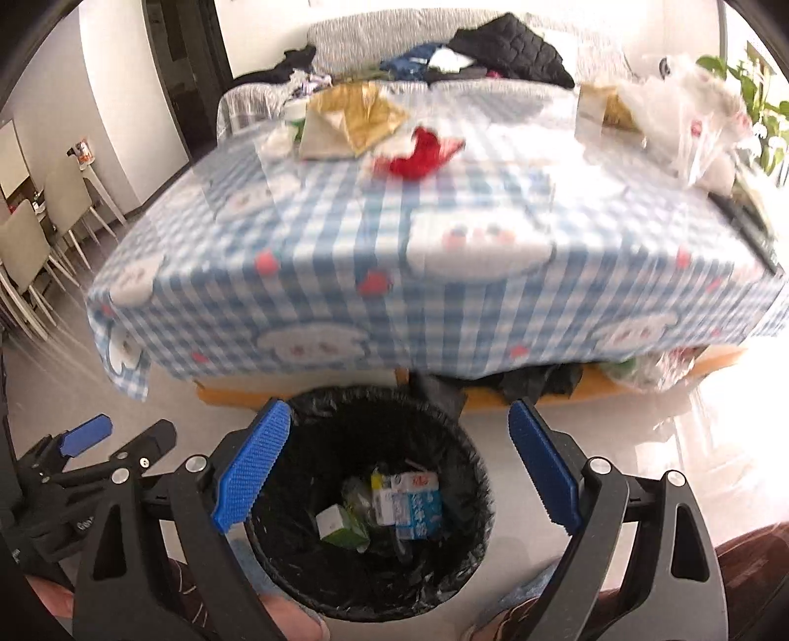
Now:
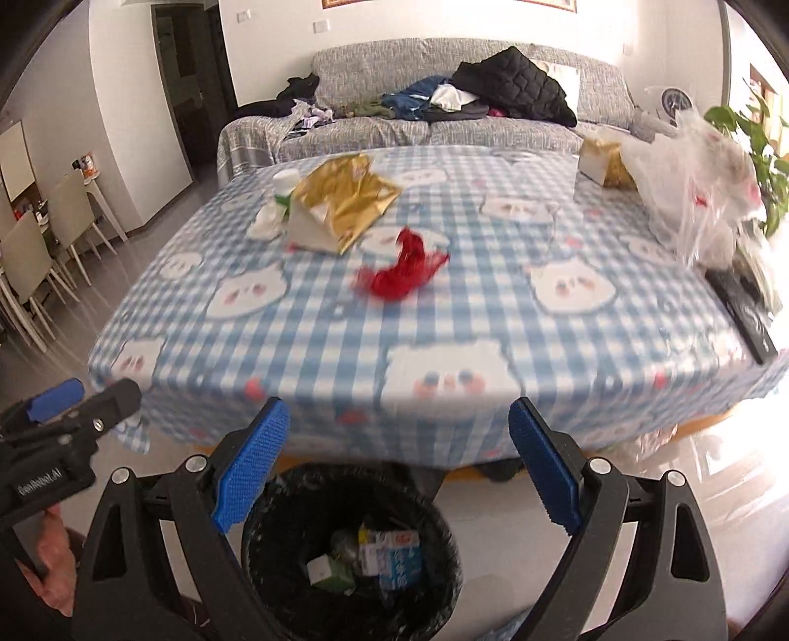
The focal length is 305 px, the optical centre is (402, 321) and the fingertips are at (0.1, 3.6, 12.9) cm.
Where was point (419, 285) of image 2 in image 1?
[436, 167]
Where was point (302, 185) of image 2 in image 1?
[317, 99]
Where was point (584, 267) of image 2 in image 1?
[593, 169]
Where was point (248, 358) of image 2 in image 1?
[261, 238]
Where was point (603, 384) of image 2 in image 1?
[629, 249]
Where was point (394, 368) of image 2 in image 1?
[418, 226]
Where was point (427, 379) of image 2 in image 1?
[455, 231]
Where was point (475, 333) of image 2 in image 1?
[497, 202]
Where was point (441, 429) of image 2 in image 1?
[469, 299]
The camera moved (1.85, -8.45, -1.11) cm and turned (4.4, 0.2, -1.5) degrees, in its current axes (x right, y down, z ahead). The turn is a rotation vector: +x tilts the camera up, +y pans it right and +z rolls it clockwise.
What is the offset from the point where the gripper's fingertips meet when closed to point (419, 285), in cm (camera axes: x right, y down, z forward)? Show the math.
Same point in image 1: (436, 167)
Lens distortion: too large to triangulate
Estimated depth ≈ 26.3 cm
Right of the camera = (x - centre x) * depth / focal length = (419 - 402) * 26.3 / 305 = 1.5 cm
Down from the camera = (y - centre y) * depth / focal length = (285 - 321) * 26.3 / 305 = -3.1 cm
From the fingertips = (right, down, depth) - fingertips = (1.5, -3.1, 26.3) - (0.1, 3.6, 12.9) = (1.4, -6.7, 13.4) cm
If I closed now, would that point be between the fingertips? no
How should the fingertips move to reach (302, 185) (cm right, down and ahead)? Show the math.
Same point in image 1: (317, 99)
Lens distortion: too large to triangulate
Estimated depth ≈ 29.4 cm
Right of the camera ≈ -10.8 cm
Down from the camera ≈ -14.7 cm
From the fingertips = (right, down, depth) - fingertips = (-10.8, -14.7, 29.4) - (0.1, 3.6, 12.9) = (-10.9, -18.3, 16.5) cm
If I closed now, would that point be between the fingertips? no
